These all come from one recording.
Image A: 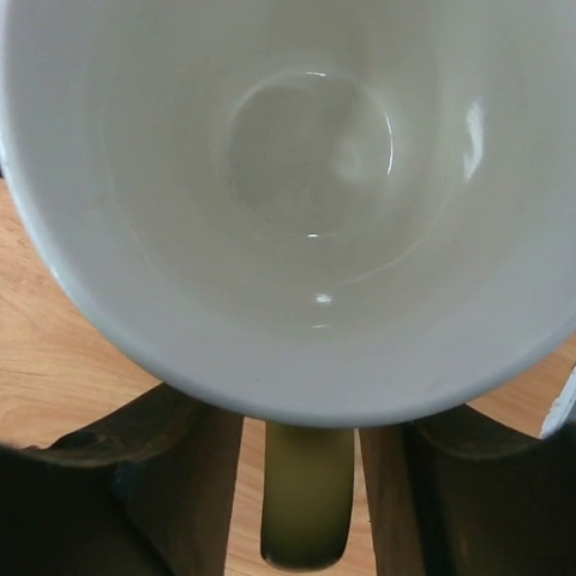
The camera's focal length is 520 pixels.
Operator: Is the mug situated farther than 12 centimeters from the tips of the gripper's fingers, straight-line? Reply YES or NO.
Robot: NO
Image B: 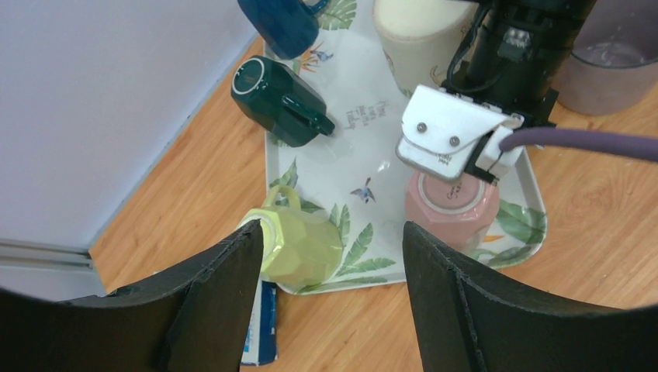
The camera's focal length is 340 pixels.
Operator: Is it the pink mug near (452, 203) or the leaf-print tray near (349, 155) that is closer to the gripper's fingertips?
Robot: pink mug
